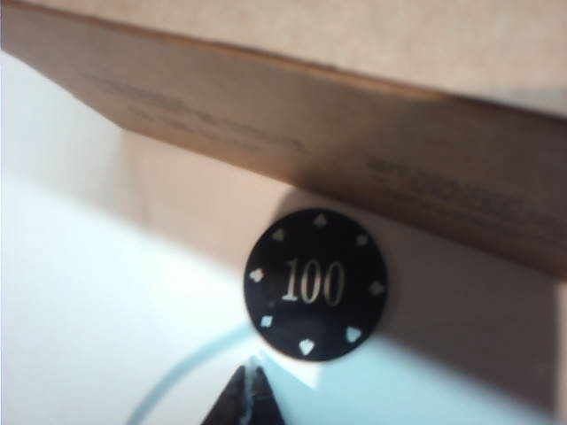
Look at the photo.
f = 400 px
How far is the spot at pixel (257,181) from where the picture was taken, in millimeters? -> around 111 mm
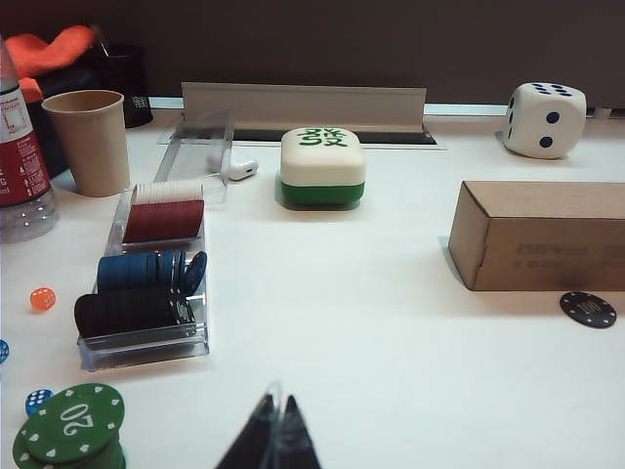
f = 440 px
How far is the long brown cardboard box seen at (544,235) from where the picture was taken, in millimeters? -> around 330 mm
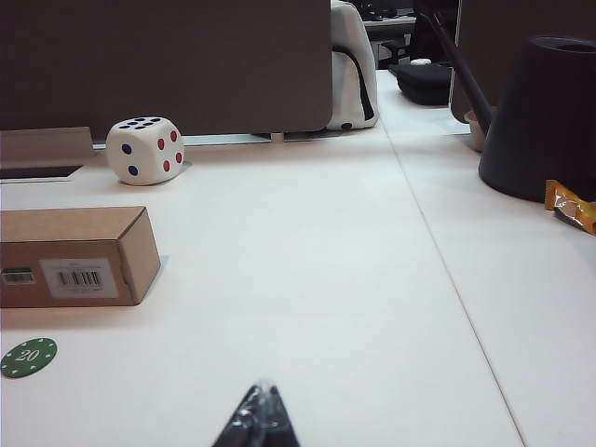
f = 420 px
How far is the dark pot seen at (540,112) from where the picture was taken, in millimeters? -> around 480 mm
